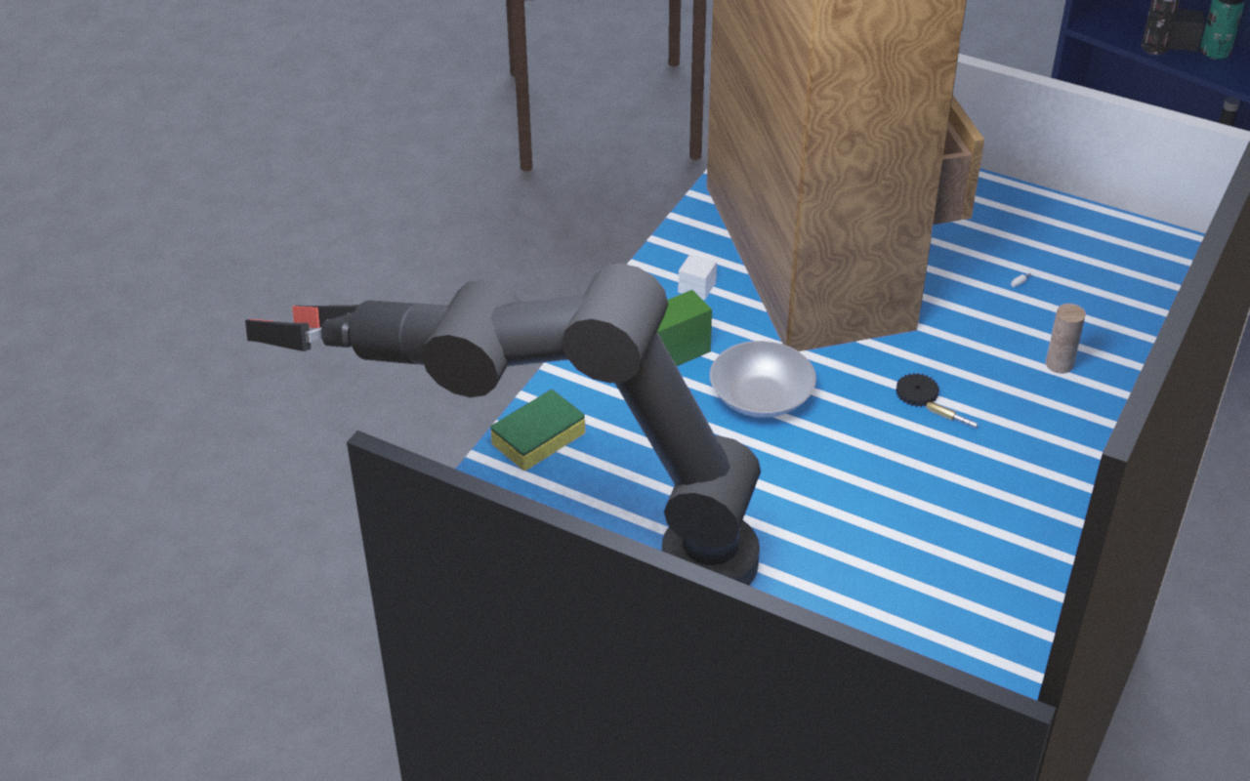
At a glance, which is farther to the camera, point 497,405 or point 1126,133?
point 497,405

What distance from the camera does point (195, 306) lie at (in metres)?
3.540

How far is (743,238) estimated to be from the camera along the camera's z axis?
2.277 metres

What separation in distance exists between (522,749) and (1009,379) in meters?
0.740

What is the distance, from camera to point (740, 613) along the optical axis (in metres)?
1.655

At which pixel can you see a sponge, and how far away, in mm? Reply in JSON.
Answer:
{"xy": [538, 430], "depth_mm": 2031}

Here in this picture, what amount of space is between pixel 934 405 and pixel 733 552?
364 millimetres

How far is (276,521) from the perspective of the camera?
3.109 m

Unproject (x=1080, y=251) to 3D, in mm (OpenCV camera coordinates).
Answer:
(606, -185, 2316)

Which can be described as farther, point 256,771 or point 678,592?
point 256,771

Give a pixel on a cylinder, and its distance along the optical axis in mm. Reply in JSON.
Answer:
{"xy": [1065, 338], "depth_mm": 2103}

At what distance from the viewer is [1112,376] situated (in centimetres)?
213.9

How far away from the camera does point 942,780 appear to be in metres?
1.665

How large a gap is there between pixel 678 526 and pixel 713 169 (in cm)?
70.1

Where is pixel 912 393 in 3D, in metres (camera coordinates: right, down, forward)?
(0.348, 0.004, 2.105)

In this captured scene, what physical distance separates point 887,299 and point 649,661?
0.616m

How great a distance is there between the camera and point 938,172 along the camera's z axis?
203.2 centimetres

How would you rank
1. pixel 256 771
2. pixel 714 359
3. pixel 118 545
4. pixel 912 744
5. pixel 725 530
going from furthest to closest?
1. pixel 118 545
2. pixel 256 771
3. pixel 714 359
4. pixel 725 530
5. pixel 912 744

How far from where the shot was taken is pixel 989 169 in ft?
8.133
